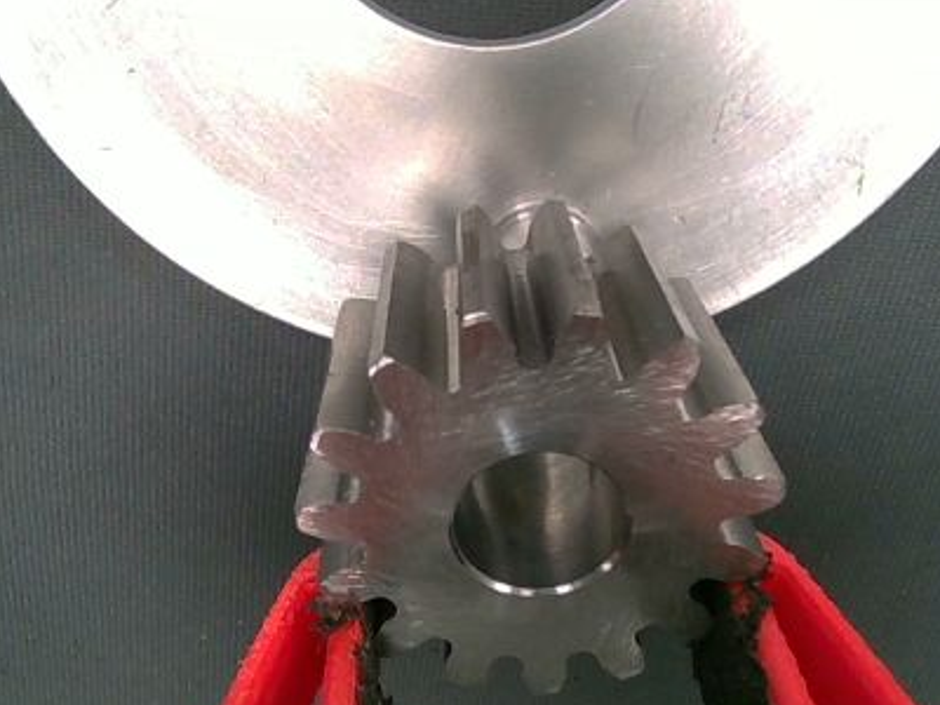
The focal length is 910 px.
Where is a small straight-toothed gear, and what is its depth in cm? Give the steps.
Position in the image: (475, 379)
Endpoints: (322, 400), (776, 500)
Apparent span = √((776 − 322)² + (500 − 400)²) = 465 px
Real span ≈ 3.8 cm
Distance = focal length × real span / apparent span = 910 × 3.8 / 465 = 7.4 cm
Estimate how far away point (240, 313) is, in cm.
13.1
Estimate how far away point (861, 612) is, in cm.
15.3
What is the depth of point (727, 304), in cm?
12.2
